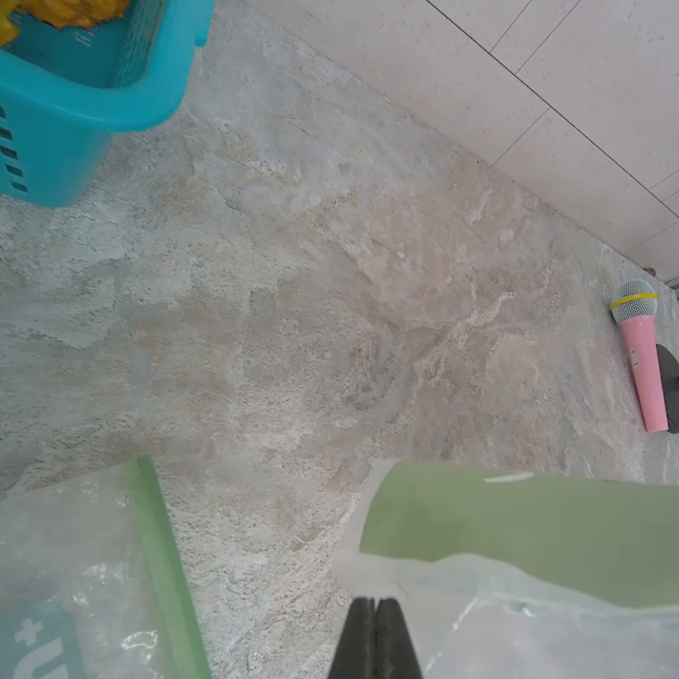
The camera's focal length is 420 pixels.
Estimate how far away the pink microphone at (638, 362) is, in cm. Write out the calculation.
Actual size: about 16.5 cm
Edge pixels: (632, 281), (644, 424)
Apparent size = sqrt((644 - 632)^2 + (424 - 281)^2) = 144 px
Depth = focal length * actual size / apparent size = 420 * 16.5 / 144 = 48.1 cm
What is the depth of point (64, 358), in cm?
19.7
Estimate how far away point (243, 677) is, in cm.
19.9
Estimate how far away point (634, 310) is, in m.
0.519
